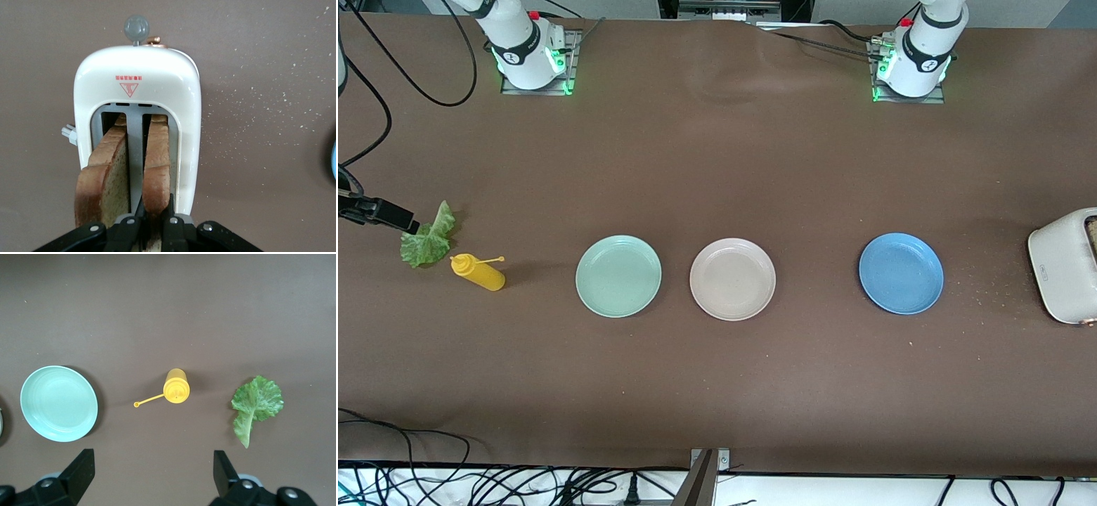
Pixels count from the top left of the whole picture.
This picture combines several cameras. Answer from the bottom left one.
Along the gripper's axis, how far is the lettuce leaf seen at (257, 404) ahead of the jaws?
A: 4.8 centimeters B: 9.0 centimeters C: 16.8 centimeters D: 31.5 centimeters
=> D: 31.5 centimeters
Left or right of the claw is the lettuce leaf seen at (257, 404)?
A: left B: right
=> B: right
